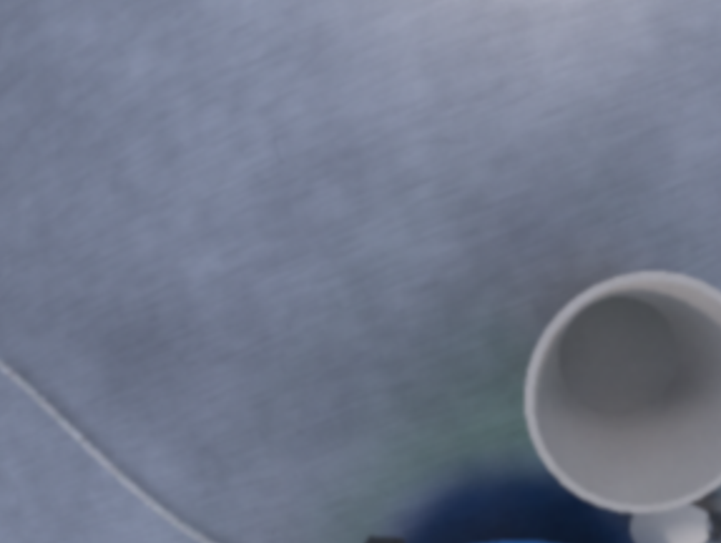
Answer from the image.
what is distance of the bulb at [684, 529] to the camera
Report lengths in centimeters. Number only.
27.8
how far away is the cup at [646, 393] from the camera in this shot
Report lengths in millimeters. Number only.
302
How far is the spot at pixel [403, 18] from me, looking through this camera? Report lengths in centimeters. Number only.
32.1
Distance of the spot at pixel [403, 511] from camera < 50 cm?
yes
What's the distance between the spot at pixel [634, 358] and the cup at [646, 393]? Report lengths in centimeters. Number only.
1.8
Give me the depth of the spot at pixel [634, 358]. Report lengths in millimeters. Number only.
302
